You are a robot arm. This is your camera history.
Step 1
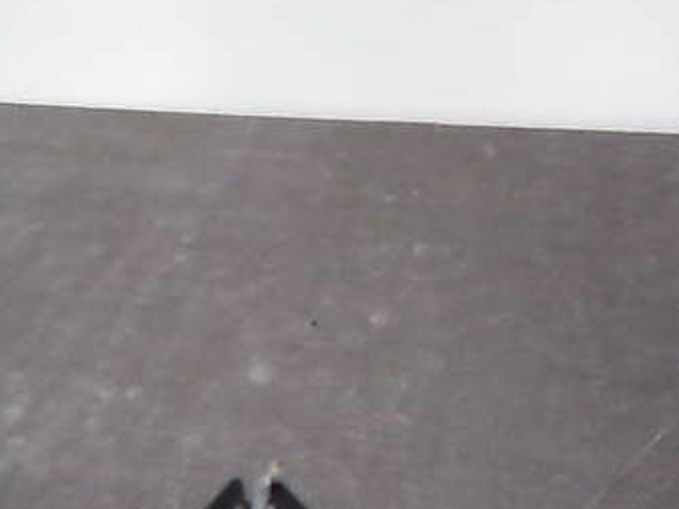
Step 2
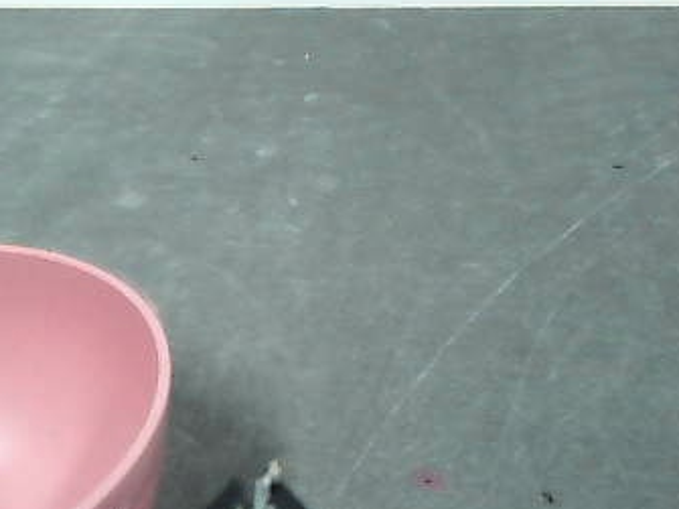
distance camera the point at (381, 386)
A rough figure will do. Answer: 13 inches
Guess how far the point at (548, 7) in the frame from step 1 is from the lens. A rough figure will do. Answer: 29 inches
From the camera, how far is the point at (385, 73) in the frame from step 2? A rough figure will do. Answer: 24 inches
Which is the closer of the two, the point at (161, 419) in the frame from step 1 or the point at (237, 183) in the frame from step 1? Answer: the point at (161, 419) in the frame from step 1
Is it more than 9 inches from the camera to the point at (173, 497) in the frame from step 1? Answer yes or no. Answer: yes
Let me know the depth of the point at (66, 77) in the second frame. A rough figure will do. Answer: 24 inches
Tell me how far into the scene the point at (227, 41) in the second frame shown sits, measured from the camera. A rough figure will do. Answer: 27 inches
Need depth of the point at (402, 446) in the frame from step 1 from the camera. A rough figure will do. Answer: 19 inches
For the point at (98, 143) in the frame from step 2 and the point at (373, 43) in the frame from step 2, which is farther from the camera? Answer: the point at (373, 43) in the frame from step 2
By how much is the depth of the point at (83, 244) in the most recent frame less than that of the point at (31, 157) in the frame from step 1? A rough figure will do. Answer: 13 inches
